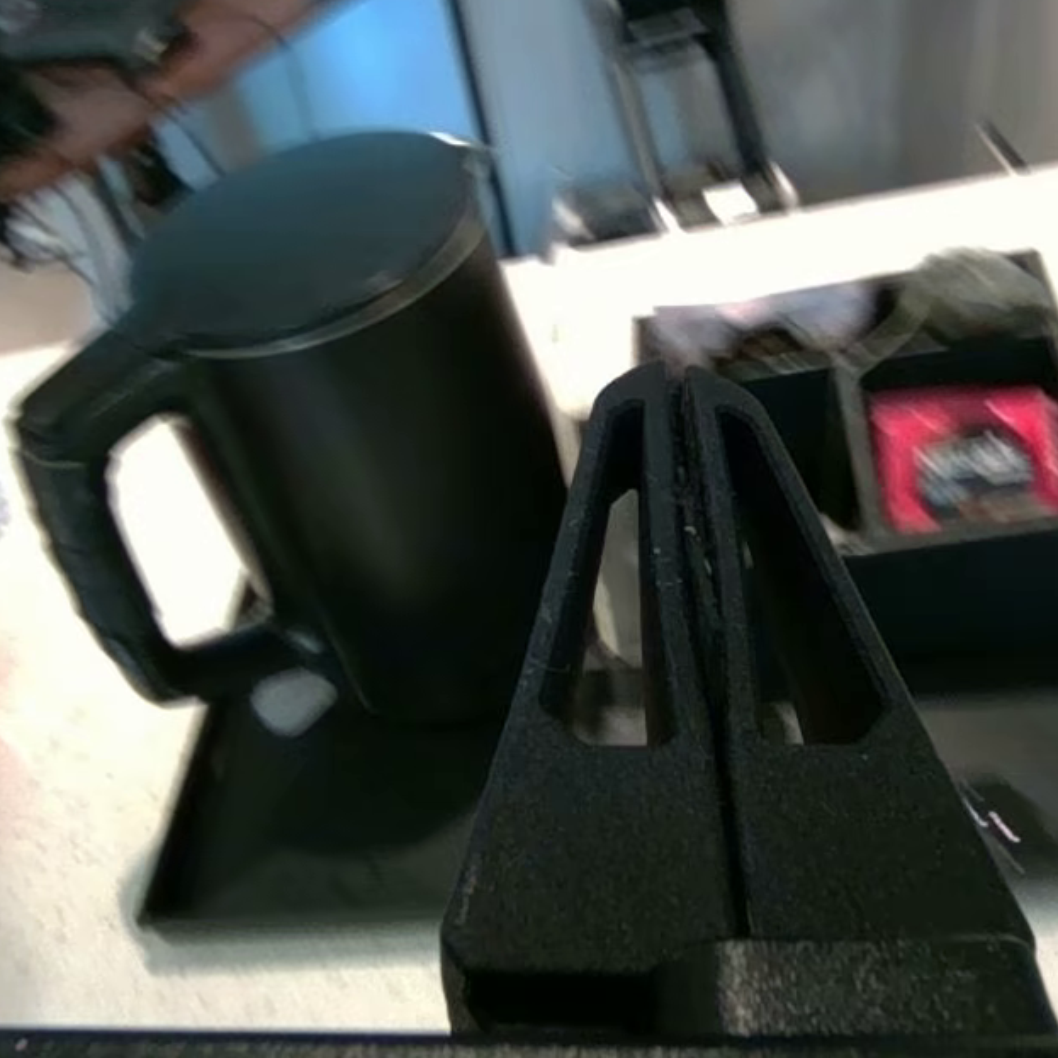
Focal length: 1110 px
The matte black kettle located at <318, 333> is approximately 16 cm in width.
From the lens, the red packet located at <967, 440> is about 41 cm away.
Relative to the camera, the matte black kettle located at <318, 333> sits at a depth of 31 cm.
